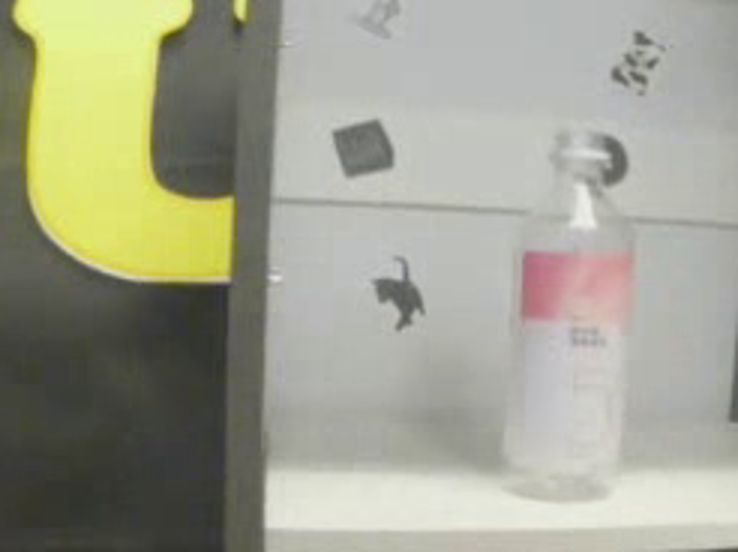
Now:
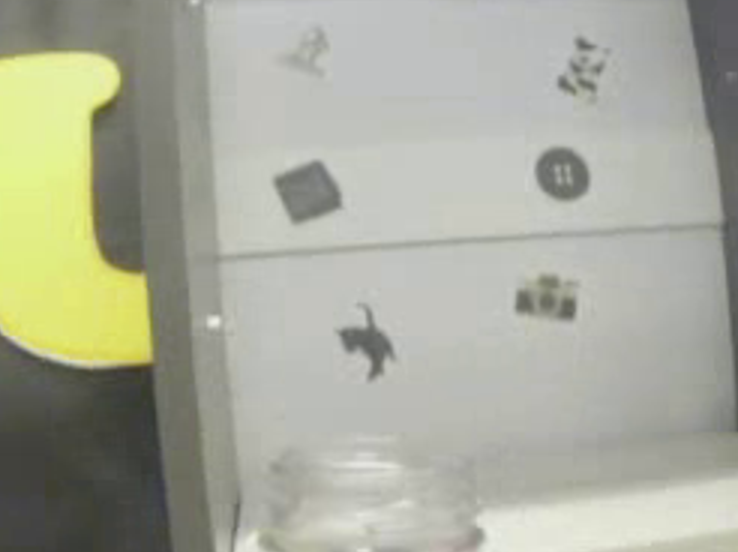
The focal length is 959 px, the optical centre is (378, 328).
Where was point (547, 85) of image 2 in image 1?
[601, 74]
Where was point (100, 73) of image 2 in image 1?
[173, 2]
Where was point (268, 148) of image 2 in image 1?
[330, 101]
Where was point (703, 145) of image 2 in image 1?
out of view
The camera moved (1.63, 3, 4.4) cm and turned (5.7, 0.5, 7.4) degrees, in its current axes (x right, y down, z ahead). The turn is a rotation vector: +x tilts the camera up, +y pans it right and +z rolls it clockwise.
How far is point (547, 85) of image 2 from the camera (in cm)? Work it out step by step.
Match in image 1: (601, 74)
Lens distortion: too large to triangulate
Depth by eye ≈ 64.7 cm
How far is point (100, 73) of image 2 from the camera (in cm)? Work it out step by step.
Match in image 1: (173, 2)
Lens distortion: too large to triangulate
Depth by eye ≈ 77.4 cm
